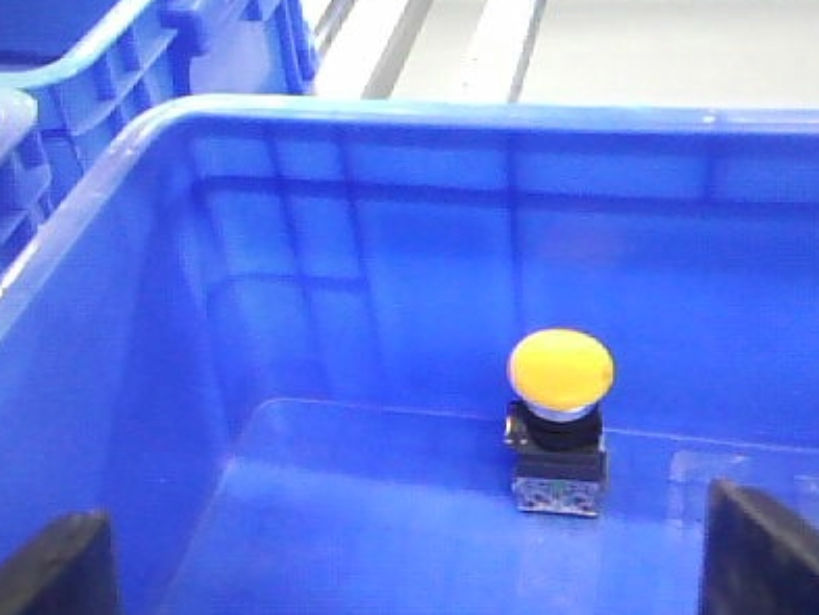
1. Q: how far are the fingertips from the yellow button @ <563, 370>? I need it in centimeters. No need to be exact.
25 centimeters
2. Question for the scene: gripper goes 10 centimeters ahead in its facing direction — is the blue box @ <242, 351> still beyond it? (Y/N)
Y
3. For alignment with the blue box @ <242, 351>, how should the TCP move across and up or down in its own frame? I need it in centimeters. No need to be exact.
Left by 6 centimeters; down by 11 centimeters
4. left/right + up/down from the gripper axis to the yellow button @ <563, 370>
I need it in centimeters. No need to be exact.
Right by 6 centimeters; down by 8 centimeters
